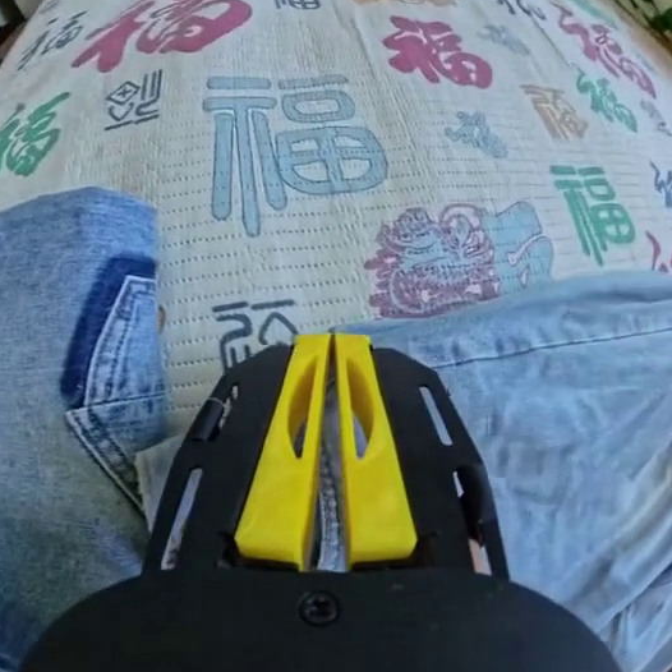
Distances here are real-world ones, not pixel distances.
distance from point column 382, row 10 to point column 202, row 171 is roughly 12 inches
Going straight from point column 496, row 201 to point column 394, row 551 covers 11 inches.
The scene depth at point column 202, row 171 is 9 inches.
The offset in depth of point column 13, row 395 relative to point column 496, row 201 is -5 inches.
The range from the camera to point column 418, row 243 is 10 inches.
